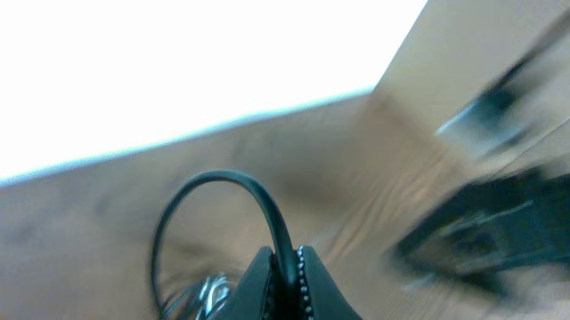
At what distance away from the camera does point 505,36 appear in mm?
625

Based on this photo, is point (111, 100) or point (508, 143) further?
point (111, 100)

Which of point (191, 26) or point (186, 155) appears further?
point (186, 155)

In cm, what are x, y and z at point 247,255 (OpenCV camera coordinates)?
(-6.1, 14.6, 44.2)

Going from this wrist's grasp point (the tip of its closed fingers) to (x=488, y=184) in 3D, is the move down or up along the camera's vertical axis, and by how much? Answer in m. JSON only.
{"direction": "up", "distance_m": 0.021}

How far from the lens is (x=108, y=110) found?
428 millimetres

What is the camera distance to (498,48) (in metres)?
0.641

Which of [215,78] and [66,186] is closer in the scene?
[66,186]

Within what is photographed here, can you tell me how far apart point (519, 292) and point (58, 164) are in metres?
0.559

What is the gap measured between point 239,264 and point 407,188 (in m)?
0.417

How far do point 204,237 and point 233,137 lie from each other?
0.222 m

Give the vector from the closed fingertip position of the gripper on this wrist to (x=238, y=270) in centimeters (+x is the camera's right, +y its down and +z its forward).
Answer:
(-7.1, 12.8, 32.8)

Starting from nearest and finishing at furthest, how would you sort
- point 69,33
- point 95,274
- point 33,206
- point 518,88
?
point 518,88 → point 69,33 → point 95,274 → point 33,206

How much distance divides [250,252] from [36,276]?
0.873ft

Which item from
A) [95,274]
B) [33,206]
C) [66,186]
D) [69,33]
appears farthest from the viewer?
[66,186]

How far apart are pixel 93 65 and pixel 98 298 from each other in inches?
11.53

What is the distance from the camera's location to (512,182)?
0.157 metres

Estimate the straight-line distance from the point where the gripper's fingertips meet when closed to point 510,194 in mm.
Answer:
138

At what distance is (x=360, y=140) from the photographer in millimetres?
706

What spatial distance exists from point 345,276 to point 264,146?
11.37 inches

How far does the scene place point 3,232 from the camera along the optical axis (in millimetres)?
364

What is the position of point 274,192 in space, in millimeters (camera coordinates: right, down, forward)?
(-22, 59, 533)

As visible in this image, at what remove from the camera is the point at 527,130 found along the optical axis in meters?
0.185

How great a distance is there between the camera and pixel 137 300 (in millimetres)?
362

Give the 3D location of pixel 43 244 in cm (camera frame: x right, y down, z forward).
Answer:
(-31.5, 10.8, 37.0)

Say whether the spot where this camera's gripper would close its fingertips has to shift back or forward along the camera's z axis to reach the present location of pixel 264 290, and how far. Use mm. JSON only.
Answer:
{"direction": "back", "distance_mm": 30}

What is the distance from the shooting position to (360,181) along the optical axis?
0.617 metres
